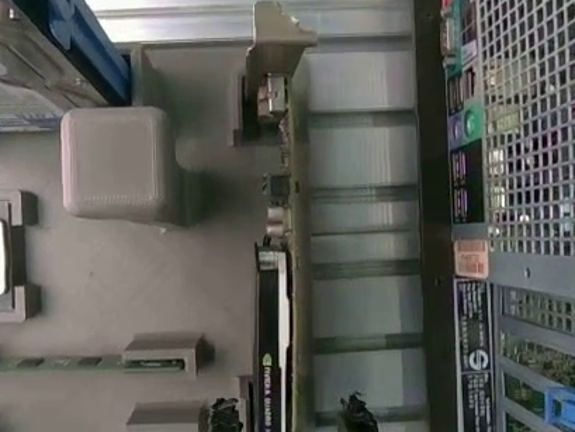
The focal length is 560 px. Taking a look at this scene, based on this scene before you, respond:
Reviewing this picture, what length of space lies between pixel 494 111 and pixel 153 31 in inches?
6.89

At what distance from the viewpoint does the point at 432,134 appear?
28.4 cm

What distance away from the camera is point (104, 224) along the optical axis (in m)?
0.282

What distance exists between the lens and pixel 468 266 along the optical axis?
0.263 metres

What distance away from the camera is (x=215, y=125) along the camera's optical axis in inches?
11.41

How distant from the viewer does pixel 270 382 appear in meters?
0.211

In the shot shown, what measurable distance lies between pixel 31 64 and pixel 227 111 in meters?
0.124

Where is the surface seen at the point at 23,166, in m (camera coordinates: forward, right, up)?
(0.280, -0.135, 0.025)

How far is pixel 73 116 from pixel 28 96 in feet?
0.270

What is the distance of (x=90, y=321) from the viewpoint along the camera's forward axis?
279 mm

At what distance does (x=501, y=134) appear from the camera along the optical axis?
0.230 meters

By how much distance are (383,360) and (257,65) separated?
0.174 meters

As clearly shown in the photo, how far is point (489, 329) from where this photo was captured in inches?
11.04

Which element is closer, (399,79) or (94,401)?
(94,401)

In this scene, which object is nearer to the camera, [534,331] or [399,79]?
[534,331]

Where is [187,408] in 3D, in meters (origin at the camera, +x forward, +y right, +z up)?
(0.273, -0.051, -0.098)

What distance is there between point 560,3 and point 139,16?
0.658 feet

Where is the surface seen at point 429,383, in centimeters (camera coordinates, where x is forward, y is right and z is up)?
(28.3, 7.3, -8.6)

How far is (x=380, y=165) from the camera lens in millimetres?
300

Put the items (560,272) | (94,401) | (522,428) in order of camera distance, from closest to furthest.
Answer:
(560,272)
(522,428)
(94,401)

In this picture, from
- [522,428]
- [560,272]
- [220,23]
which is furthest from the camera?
[220,23]

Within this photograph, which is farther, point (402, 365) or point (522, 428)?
point (402, 365)

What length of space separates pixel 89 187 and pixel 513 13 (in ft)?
0.565
